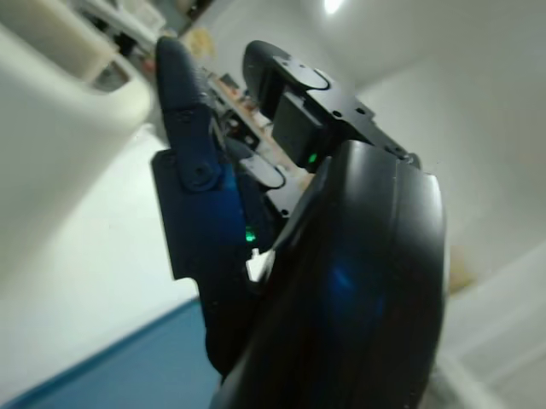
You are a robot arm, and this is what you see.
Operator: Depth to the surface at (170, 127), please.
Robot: About 7.2 centimetres
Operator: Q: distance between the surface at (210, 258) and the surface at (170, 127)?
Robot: About 3.9 centimetres
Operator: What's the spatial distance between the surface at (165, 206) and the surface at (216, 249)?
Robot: About 1.8 centimetres
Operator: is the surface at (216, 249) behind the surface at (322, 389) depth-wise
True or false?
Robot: True
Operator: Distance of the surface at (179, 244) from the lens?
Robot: About 7.1 centimetres
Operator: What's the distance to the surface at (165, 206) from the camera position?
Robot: About 7.2 centimetres
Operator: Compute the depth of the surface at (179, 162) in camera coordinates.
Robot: About 7.1 centimetres
